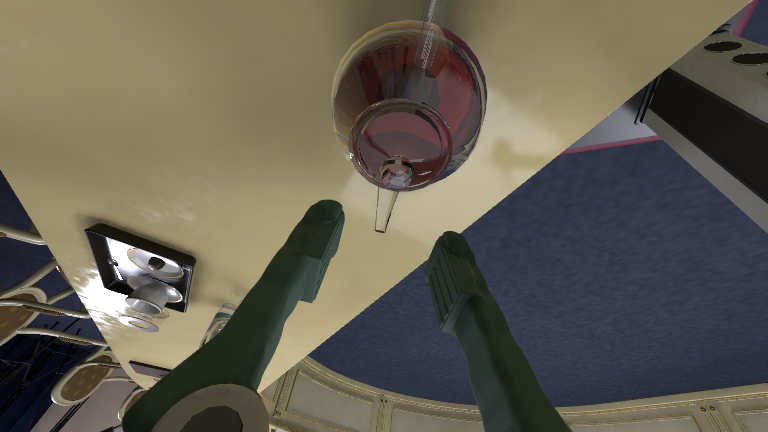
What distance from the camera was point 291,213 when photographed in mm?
478

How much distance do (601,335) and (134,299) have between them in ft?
9.64

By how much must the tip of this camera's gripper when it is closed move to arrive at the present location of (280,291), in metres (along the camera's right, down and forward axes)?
(-0.031, 0.008, -0.055)

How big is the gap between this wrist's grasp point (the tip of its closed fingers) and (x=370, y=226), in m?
0.34

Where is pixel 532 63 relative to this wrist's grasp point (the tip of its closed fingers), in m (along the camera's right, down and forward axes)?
(0.147, -0.165, 0.143)

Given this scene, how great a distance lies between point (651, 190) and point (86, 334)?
6.22m

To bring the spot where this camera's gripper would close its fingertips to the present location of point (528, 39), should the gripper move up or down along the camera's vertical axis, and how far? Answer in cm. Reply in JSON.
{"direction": "up", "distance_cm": 18.1}

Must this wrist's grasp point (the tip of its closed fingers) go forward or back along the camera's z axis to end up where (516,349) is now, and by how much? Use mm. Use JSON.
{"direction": "back", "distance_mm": 51}

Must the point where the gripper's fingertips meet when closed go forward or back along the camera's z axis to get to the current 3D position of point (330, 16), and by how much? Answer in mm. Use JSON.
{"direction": "forward", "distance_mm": 134}

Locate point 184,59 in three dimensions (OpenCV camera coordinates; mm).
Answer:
(-224, -176, 313)

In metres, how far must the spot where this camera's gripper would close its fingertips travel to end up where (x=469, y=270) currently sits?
0.04

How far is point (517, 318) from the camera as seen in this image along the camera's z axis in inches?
86.85

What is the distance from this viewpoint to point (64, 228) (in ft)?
1.94

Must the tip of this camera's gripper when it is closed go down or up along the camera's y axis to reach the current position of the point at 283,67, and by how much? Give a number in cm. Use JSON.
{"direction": "up", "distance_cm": 17.7}

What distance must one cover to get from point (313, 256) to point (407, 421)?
5.01m

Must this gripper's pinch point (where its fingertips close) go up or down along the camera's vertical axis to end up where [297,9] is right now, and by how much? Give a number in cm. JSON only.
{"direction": "up", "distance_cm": 21.2}

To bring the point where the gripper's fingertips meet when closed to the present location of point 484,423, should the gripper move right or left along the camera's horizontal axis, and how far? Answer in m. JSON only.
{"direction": "right", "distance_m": 0.027}

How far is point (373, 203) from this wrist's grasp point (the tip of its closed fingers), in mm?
307

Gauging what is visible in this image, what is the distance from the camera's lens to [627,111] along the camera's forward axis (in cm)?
79.0

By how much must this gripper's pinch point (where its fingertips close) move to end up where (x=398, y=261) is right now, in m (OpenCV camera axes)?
(0.027, 0.075, 0.407)
